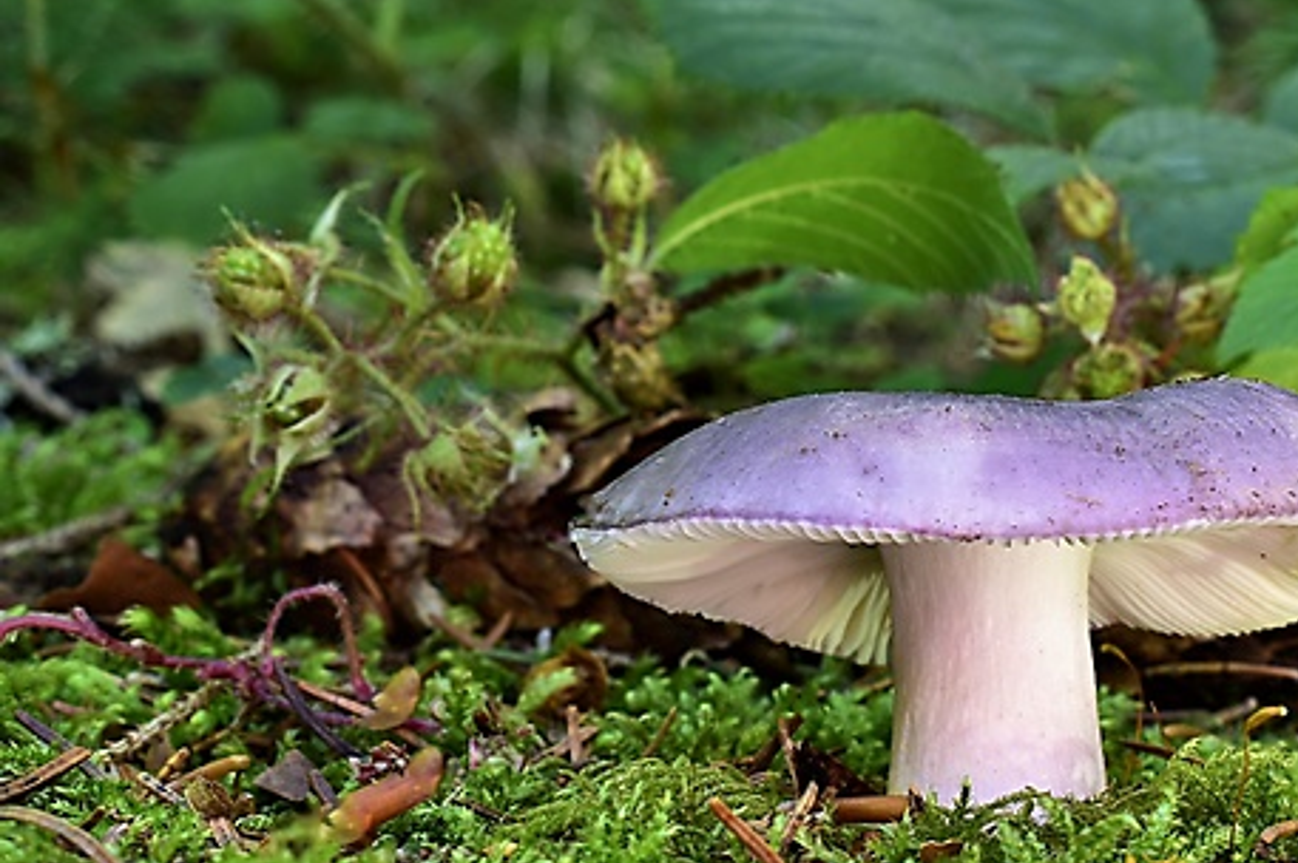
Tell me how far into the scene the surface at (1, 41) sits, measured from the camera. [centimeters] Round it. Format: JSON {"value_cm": 52}
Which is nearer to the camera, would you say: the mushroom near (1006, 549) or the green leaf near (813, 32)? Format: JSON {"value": "mushroom"}
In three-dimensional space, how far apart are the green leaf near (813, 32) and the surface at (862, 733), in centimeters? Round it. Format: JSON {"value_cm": 13}
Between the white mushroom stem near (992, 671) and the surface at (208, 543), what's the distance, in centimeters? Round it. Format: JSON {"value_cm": 12}
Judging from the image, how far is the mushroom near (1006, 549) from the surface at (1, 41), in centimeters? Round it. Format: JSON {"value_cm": 32}
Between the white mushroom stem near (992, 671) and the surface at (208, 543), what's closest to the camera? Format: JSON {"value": "white mushroom stem near (992, 671)"}
